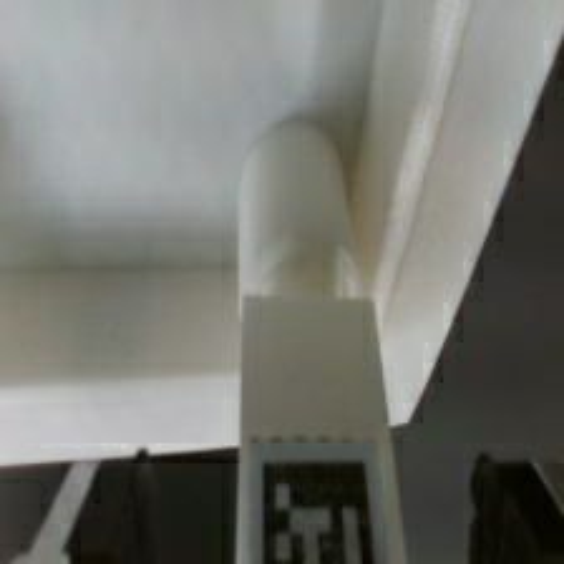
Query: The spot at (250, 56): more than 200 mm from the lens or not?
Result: no
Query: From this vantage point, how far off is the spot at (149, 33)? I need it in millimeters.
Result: 96 mm
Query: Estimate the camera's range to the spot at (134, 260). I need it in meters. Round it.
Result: 0.13 m
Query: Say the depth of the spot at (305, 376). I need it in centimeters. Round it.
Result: 7 cm
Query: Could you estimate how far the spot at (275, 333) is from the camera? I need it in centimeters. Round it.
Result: 8 cm
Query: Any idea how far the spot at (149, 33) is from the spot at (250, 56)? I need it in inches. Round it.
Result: 1 in
